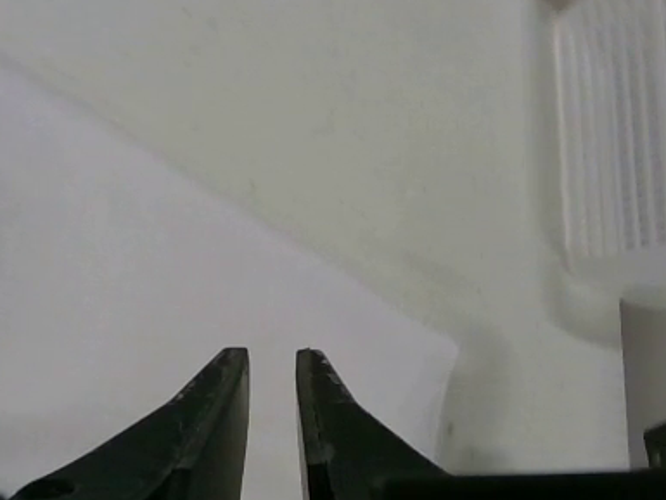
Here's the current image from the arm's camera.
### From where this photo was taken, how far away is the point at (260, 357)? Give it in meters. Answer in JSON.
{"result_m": 0.317}

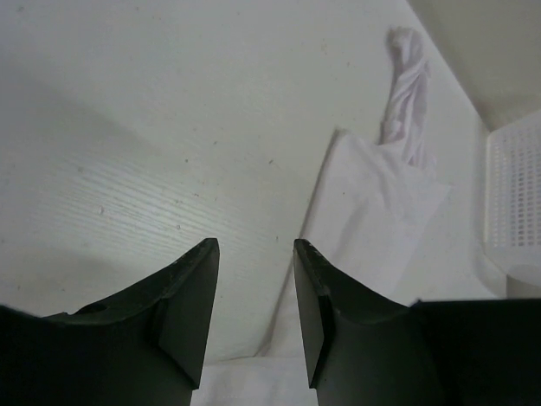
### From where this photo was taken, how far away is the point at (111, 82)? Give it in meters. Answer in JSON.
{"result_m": 0.202}

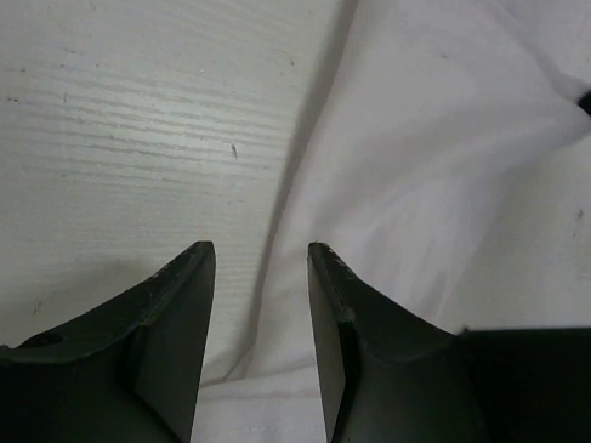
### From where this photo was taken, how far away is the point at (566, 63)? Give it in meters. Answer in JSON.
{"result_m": 0.356}

